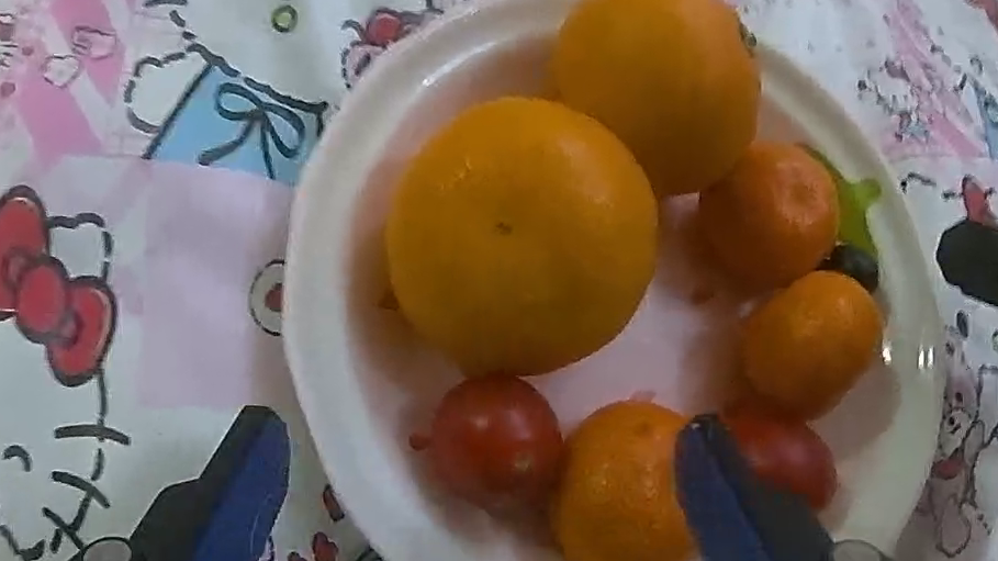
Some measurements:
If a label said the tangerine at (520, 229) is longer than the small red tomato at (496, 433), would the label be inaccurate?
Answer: no
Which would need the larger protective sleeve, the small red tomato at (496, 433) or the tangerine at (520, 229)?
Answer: the tangerine
